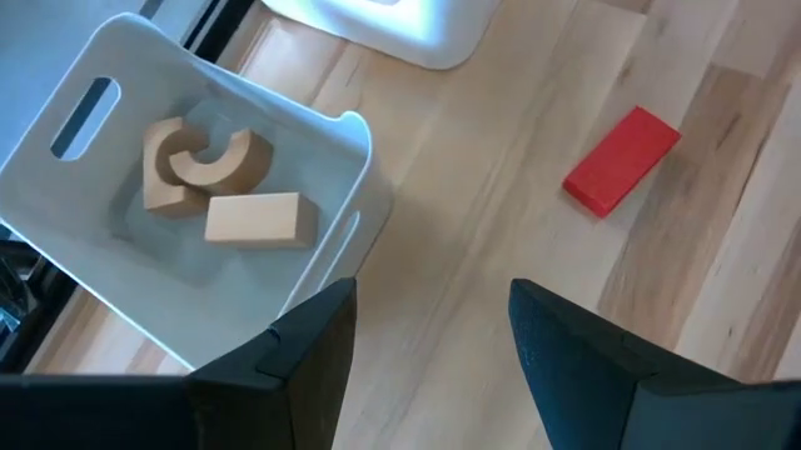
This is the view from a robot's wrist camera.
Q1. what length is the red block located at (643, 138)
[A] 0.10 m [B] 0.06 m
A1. [B] 0.06 m

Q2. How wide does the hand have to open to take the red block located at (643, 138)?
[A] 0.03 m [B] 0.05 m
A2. [A] 0.03 m

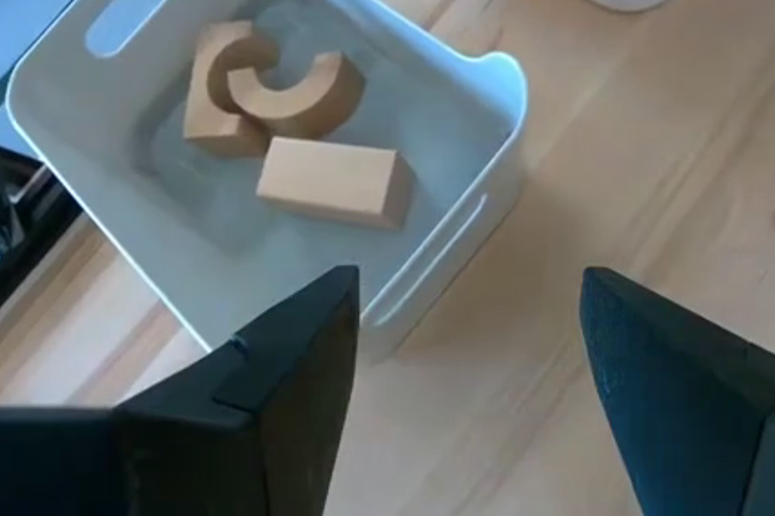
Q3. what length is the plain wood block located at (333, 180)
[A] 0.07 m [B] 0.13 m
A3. [A] 0.07 m

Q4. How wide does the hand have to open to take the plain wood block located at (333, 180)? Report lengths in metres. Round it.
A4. 0.03 m

